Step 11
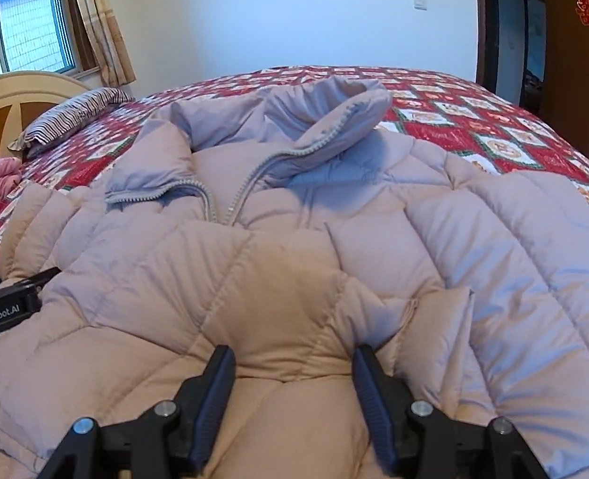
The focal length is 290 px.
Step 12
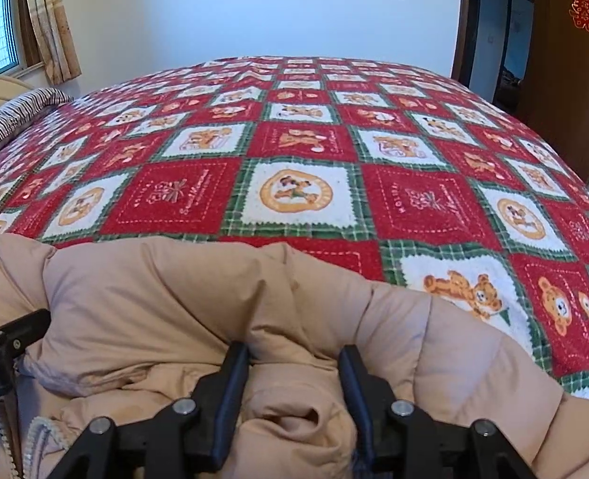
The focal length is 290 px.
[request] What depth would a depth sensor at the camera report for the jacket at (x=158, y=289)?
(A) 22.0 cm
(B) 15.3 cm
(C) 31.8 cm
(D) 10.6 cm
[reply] (D) 10.6 cm
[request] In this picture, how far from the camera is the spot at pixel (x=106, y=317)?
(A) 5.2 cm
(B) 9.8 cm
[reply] (B) 9.8 cm
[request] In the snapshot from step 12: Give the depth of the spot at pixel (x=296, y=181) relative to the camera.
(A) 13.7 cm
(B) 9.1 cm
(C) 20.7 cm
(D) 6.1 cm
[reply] (C) 20.7 cm
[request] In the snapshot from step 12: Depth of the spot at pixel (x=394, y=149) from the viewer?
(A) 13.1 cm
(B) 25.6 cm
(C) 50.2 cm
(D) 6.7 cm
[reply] (B) 25.6 cm
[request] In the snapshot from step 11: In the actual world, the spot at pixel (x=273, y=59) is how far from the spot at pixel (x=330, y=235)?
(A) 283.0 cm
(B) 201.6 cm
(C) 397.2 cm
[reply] (B) 201.6 cm
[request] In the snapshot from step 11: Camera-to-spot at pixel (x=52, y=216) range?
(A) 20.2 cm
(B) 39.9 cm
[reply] (A) 20.2 cm
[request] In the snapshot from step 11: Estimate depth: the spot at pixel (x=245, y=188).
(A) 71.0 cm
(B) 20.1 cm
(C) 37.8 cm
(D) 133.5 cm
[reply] (B) 20.1 cm
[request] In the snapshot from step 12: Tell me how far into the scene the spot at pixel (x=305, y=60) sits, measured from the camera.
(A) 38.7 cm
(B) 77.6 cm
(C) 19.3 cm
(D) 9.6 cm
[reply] (B) 77.6 cm
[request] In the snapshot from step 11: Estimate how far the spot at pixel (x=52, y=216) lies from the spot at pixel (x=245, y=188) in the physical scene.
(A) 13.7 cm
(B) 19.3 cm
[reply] (B) 19.3 cm
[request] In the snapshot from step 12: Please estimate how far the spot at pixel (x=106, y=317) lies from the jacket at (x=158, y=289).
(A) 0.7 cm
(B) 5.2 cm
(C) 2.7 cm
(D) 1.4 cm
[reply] (C) 2.7 cm
